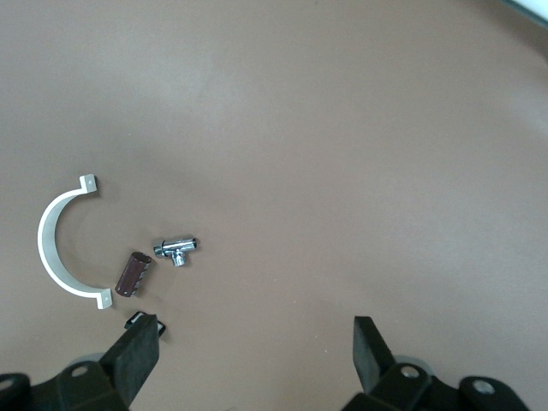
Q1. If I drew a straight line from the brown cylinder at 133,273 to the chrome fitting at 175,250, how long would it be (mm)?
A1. 71 mm

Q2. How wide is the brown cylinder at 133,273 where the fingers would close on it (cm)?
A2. 3.0 cm

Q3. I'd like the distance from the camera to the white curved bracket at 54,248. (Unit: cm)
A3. 50.6 cm

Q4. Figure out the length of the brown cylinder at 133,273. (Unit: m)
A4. 0.066 m

